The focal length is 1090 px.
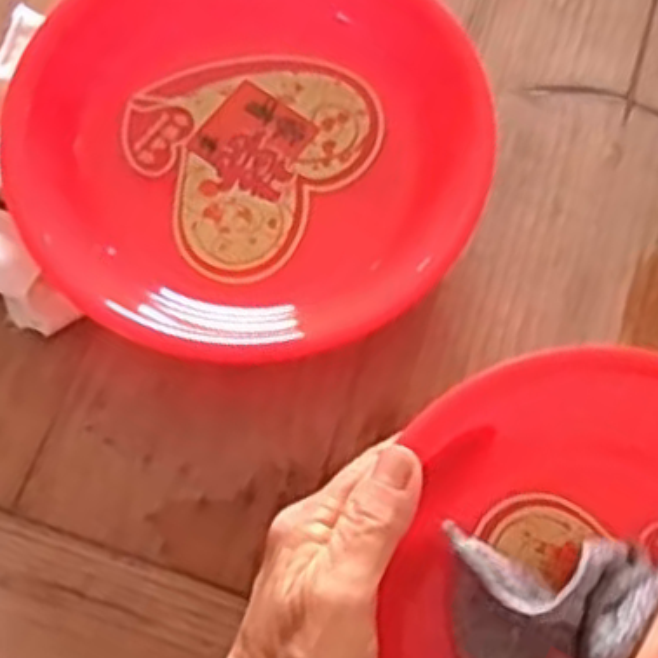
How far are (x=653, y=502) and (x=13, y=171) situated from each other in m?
0.275

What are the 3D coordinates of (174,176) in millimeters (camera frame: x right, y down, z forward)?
(-65, -64, 459)

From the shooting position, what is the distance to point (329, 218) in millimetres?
449

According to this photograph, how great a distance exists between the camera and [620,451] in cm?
39.6

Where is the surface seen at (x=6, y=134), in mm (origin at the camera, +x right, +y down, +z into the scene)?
(-127, -77, 431)

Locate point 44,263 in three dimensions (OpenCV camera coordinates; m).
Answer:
(-0.110, -0.026, 0.427)

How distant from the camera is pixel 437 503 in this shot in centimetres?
39.8

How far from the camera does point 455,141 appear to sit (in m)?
0.442

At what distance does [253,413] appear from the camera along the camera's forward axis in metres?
0.436

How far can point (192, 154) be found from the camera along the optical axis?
464 mm

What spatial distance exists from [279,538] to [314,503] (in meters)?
0.017

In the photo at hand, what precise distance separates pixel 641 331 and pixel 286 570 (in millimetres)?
183

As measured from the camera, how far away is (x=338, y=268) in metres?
0.433

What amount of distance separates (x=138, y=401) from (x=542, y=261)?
174 mm

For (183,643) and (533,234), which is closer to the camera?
(183,643)

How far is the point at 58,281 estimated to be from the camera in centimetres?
43.1

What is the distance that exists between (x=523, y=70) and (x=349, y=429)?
0.182 metres

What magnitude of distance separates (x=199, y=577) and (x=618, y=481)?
0.159 m

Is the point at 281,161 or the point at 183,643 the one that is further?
the point at 281,161

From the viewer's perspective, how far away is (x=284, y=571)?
351 millimetres
